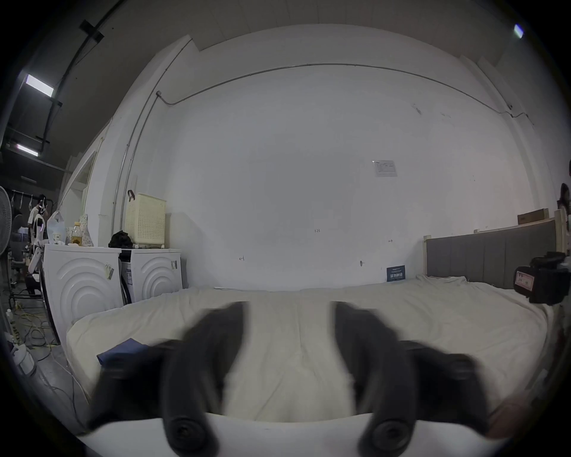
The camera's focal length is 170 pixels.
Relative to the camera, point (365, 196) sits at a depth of 129.5 cm.
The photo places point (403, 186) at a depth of 124.4 cm.
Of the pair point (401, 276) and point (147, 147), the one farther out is point (147, 147).
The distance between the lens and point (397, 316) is 54.5 cm.
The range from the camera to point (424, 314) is 48.5 cm.
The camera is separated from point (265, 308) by 82.3 cm.
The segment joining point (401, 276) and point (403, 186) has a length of 78.3 cm.
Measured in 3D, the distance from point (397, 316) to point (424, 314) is 12.4 cm.
